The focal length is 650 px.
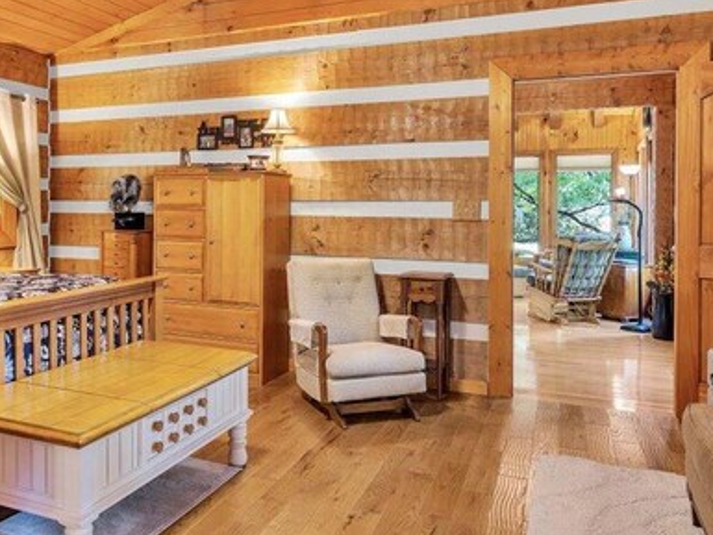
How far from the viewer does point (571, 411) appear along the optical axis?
420cm

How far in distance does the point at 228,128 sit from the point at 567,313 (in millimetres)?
4376

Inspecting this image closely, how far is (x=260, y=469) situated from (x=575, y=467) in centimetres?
149

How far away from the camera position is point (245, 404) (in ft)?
10.3

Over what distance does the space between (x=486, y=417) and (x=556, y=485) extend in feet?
3.20

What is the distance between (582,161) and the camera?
1032 cm

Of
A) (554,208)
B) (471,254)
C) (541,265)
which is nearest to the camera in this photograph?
(471,254)

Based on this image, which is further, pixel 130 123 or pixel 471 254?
pixel 130 123

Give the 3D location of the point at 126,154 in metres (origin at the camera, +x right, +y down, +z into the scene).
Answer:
(-1.99, -0.97, 5.33)

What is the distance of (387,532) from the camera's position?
2.60m

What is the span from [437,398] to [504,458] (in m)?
0.97

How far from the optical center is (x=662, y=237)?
7147mm

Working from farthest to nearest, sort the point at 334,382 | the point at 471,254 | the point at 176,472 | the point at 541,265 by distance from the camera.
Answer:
the point at 541,265 > the point at 471,254 > the point at 334,382 > the point at 176,472

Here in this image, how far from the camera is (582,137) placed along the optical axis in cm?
993

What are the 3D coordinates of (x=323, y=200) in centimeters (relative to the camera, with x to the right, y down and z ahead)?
(-26, -50, 477)

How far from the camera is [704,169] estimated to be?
390cm

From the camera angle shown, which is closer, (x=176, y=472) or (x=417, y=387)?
(x=176, y=472)

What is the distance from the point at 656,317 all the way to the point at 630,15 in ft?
11.1

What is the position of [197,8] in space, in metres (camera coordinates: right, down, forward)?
(-1.28, -2.10, 4.95)

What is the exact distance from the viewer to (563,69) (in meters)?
4.17

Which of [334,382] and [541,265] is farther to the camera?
[541,265]

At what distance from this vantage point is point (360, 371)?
376 centimetres

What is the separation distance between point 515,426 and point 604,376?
1.48 metres
